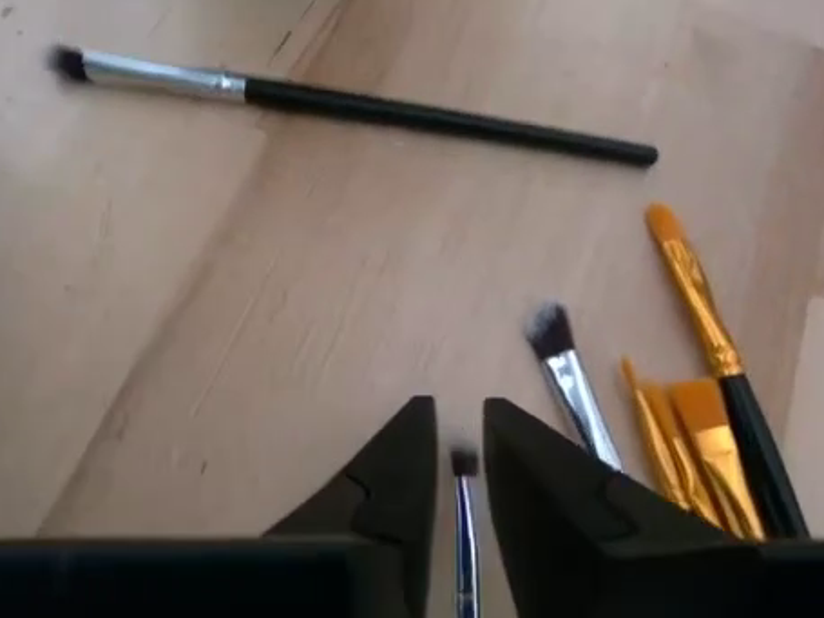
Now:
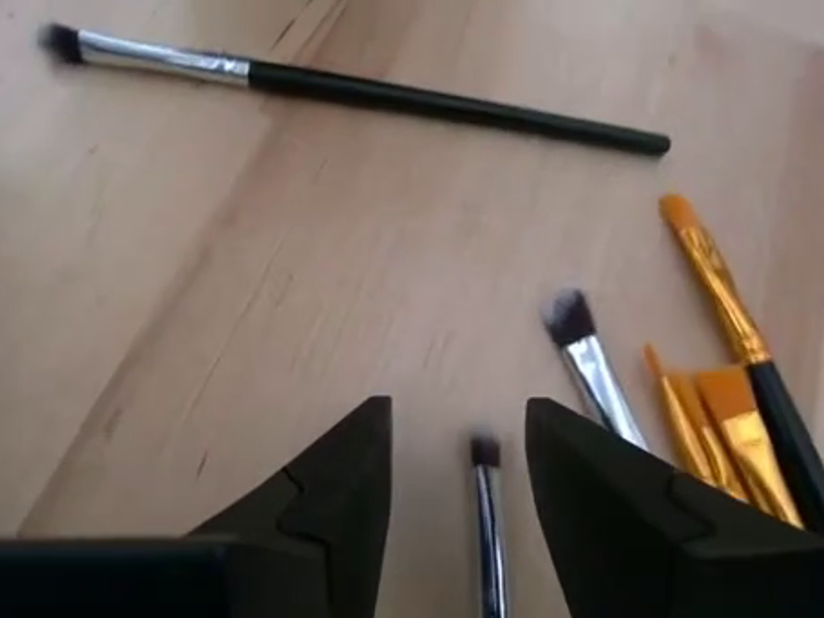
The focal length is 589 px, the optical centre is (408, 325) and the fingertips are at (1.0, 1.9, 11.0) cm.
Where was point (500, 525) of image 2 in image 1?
[474, 530]
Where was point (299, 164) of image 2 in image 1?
[294, 179]
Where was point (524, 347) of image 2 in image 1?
[507, 359]
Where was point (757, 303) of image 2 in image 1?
[735, 316]
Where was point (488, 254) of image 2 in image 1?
[474, 268]
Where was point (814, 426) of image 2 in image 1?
[783, 438]
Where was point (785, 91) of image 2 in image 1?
[779, 95]
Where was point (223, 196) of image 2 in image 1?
[223, 211]
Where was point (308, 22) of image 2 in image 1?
[304, 34]
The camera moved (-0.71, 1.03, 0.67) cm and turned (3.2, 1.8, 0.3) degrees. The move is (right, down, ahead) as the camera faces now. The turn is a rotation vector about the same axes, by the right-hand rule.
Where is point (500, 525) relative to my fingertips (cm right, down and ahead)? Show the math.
Match in image 1: (474, 530)
Lens distortion: small
Without the rotation = (474, 530) rotated by (-3.2, -1.8, -0.3) degrees = (458, 567)
Parallax in x = 458 - 500 = -42 px
Pixels from centre = 458 - 408 = 50 px
Depth = (focal length · move right - pixels from centre · move ahead) / parallax = (589 · (-0.71) - 50 · 0.67) / (-42) = (-418.19 - 33.5) / (-42) = -451.69 / (-42) = 10.8 cm
Right of the camera = (x - centre x) · depth / focal length = (500 - 408) · 10.8 / 589 = 1.7 cm
Down from the camera = (y - centre y) · depth / focal length = (525 - 325) · 10.8 / 589 = 3.7 cm
Offset = (right, down, depth) - fingertips = (1.7, 3.7, 10.8) - (1.0, 1.9, 11.0) = (0.7, 1.8, -0.2) cm
Is that point where the fingertips would close? maybe
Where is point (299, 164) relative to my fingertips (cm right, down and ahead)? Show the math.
Match in image 1: (294, 179)
Lens distortion: small
Without the rotation = (294, 179) rotated by (-3.2, -1.8, -0.3) degrees = (276, 213)
Parallax in y = 213 - 164 = 49 px
Pixels from centre = 213 - 325 = -112 px
Depth = (focal length · move down - pixels from centre · move ahead) / parallax = (589 · 1.03 - (-112) · 0.67) / 49 = (606.67 - (-75.04)) / 49 = 681.71 / 49 = 13.9 cm
Right of the camera = (x - centre x) · depth / focal length = (299 - 408) · 13.9 / 589 = -2.6 cm
Down from the camera = (y - centre y) · depth / focal length = (164 - 325) · 13.9 / 589 = -3.8 cm
Offset = (right, down, depth) - fingertips = (-2.6, -3.8, 13.9) - (1.0, 1.9, 11.0) = (-3.6, -5.7, 2.9) cm
Is that point where the fingertips would close? no
